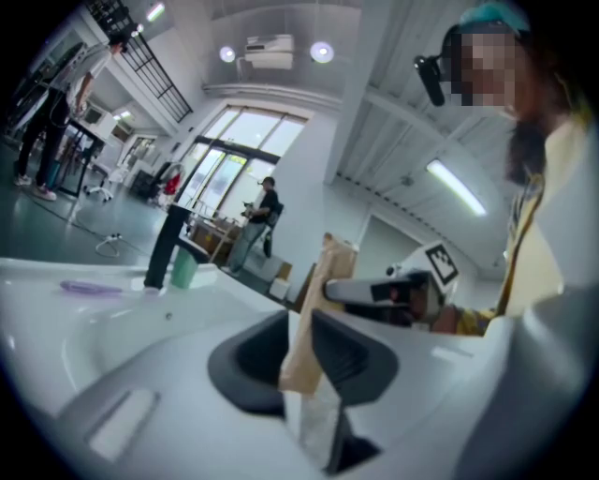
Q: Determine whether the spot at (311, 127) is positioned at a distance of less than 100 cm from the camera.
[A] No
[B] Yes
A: A
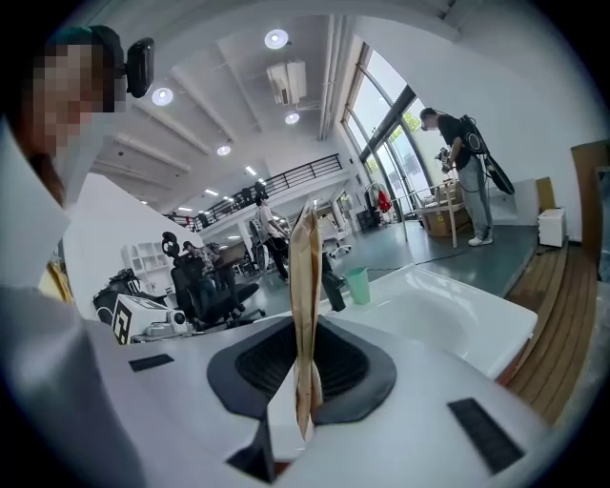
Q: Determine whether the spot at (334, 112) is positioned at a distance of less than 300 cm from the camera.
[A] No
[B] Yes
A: A
